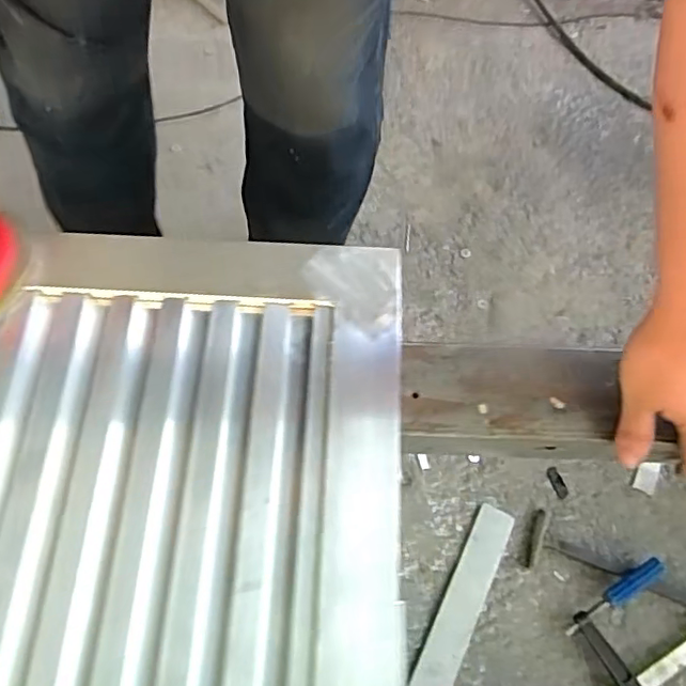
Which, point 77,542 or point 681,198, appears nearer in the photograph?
point 681,198

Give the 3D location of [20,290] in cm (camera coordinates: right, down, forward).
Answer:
(-25.5, -4.2, 45.6)

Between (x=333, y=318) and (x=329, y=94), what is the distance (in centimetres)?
21.0

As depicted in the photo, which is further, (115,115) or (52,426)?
(115,115)

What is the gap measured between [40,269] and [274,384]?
0.210 meters

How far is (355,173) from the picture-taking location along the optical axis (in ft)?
2.165

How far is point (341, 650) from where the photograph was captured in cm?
37.6

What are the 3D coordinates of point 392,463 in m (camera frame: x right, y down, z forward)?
(0.033, 0.083, 0.418)

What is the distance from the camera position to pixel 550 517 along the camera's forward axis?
0.897 m

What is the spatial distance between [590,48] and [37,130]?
112.2cm

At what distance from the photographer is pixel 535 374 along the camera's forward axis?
0.503 m

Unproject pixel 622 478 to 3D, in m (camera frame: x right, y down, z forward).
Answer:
(0.422, 0.204, 0.935)

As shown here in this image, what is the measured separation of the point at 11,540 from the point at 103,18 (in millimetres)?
431

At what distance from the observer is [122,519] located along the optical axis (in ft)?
1.320

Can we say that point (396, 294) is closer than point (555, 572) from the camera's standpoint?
Yes

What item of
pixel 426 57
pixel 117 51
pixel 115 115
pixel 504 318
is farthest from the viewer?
pixel 426 57

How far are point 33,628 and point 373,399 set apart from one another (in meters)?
0.267

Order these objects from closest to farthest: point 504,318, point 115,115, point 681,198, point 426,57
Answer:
point 681,198
point 115,115
point 504,318
point 426,57

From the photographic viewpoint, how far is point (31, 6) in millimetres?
476

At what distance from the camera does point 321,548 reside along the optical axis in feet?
1.310

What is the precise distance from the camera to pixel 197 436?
427mm

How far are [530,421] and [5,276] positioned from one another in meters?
0.427

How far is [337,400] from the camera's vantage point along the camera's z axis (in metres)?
0.434
